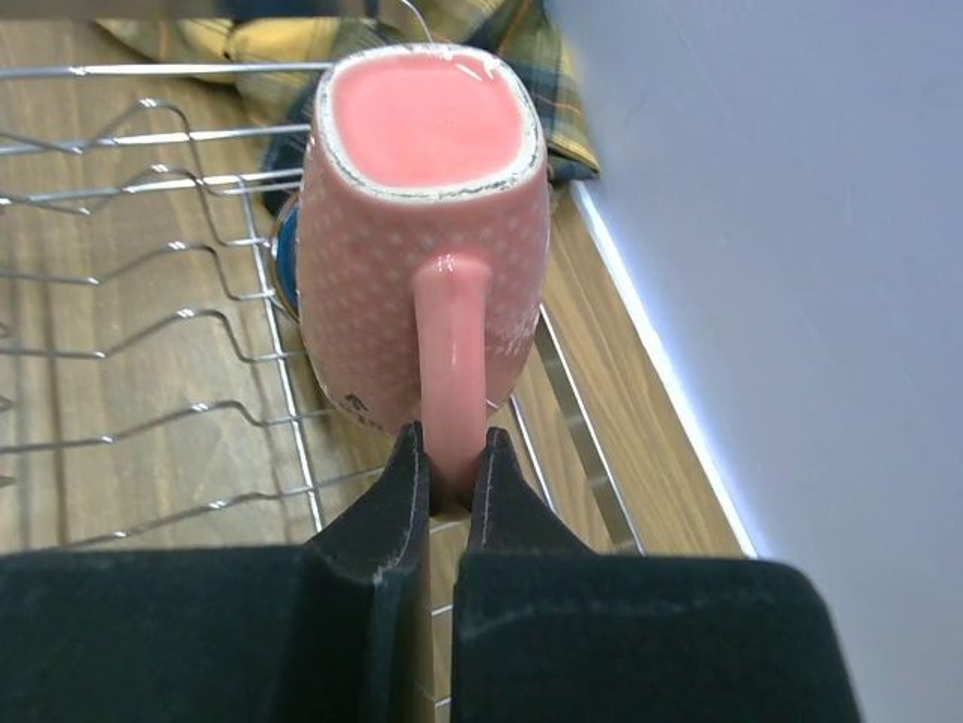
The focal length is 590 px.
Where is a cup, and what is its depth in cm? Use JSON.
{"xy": [422, 225], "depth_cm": 10.7}
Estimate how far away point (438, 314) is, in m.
0.114
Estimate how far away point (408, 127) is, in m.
0.111
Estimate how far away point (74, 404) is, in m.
0.254
